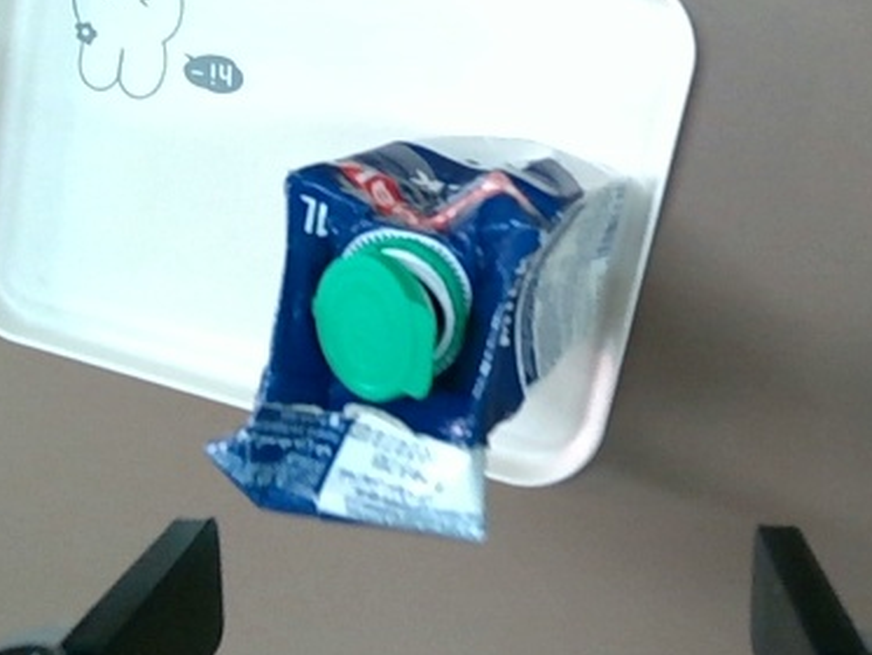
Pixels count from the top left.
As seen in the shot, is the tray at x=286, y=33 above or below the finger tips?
Above.
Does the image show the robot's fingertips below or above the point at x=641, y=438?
Below.
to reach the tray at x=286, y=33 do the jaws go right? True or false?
False.
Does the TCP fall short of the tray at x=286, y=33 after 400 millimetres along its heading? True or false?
False.
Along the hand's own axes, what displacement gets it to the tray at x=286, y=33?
100 millimetres left; 112 millimetres up; 232 millimetres forward.
